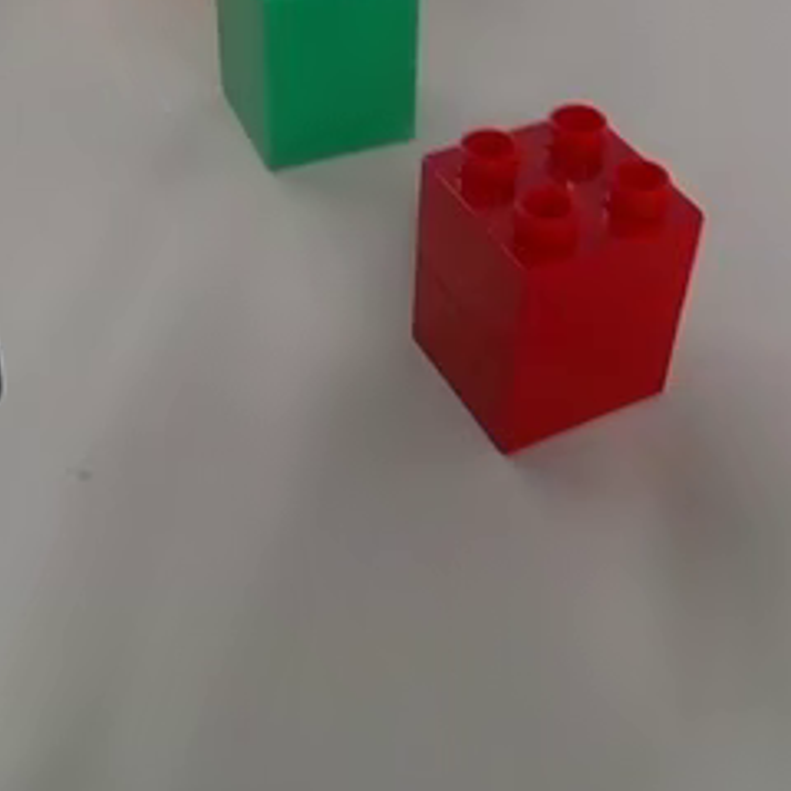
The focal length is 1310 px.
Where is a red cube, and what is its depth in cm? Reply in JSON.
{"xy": [555, 271], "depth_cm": 18.1}
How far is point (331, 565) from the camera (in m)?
0.186
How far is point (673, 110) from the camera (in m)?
0.276
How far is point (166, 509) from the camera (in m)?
0.193
